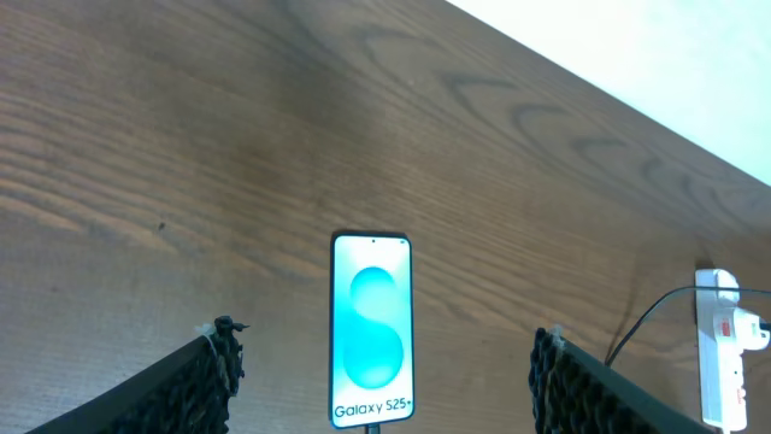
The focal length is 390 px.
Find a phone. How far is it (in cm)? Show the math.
Location: (370, 276)
Edge pixels: (330, 329), (412, 329)
Apparent size = 412 − 330 = 82 px
True size ≈ 7.4 cm
Distance from the camera = focal length × true size ÷ apparent size = 390 × 7.4 ÷ 82 = 35.2 cm
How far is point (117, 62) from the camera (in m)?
0.30
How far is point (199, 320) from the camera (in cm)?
28.8
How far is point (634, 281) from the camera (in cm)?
49.9
